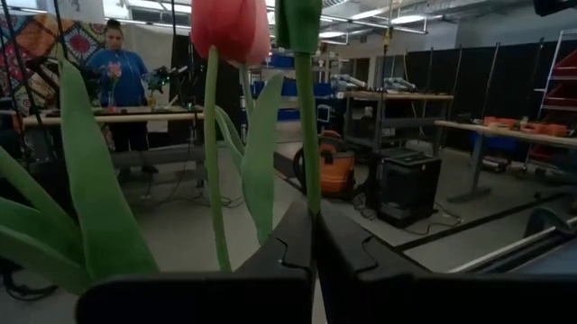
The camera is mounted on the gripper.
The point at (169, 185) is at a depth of 3.07 m.
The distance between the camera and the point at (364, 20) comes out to 4.82 m.
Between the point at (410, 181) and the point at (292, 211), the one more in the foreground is the point at (292, 211).
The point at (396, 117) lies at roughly 3.96 m from the camera.
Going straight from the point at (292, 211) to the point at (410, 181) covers 2.40 m.
